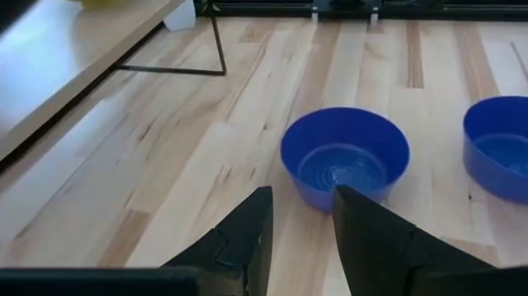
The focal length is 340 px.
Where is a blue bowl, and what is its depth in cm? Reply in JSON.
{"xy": [345, 145], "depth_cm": 38.8}
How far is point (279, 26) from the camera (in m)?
0.654
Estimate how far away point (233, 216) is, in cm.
8.1
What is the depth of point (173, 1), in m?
0.383
